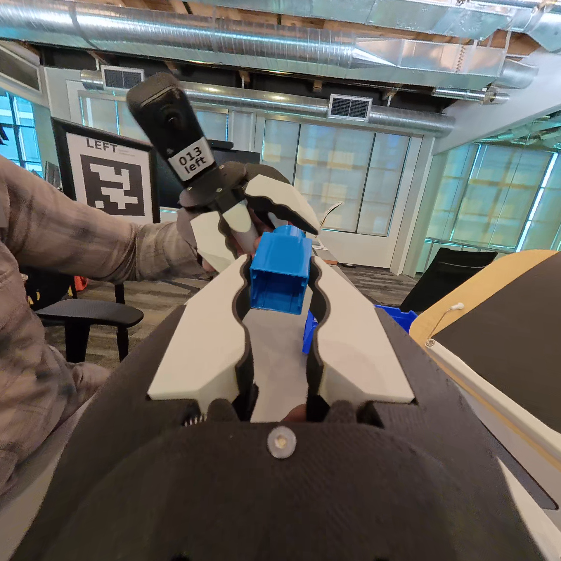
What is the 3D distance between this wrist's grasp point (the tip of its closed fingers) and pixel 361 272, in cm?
509.3

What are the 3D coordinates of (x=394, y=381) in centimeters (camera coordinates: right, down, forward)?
(3.2, 2.8, 6.6)

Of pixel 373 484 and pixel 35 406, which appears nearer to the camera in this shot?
pixel 373 484

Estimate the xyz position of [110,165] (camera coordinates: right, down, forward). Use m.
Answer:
(-0.478, -0.324, 0.662)

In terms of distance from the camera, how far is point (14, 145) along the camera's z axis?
4.306 m

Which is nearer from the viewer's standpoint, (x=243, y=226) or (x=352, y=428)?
(x=352, y=428)

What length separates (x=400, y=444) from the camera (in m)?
0.050

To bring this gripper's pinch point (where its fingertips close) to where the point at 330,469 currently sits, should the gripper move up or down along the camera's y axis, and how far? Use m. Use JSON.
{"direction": "down", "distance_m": 0.052}

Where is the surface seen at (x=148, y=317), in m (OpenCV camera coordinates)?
(-1.208, 0.337, 2.161)

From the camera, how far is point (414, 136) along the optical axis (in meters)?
4.656

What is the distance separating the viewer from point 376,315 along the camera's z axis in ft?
0.292

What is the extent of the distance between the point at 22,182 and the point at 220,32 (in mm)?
3427

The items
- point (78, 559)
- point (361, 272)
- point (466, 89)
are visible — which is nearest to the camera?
point (78, 559)

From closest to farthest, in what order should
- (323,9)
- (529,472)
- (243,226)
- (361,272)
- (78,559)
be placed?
(78,559)
(243,226)
(529,472)
(323,9)
(361,272)

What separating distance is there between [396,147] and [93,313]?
578.3cm

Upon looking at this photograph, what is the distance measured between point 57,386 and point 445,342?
0.544 metres

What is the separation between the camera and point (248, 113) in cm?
446.7

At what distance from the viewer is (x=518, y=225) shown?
4729 millimetres

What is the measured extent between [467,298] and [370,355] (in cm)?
39.4

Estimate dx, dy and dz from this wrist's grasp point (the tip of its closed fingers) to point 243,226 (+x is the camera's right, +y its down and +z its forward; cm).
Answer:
(-3.7, -4.0, 8.4)

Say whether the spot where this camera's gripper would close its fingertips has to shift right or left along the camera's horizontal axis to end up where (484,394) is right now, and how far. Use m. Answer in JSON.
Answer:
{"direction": "right", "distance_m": 0.215}

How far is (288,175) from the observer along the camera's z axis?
4874 mm

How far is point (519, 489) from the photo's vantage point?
323mm

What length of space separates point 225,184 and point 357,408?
21.5 centimetres

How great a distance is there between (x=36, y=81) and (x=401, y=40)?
5.742 meters

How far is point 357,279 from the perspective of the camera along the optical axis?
172.35 inches

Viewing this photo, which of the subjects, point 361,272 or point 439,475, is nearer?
point 439,475
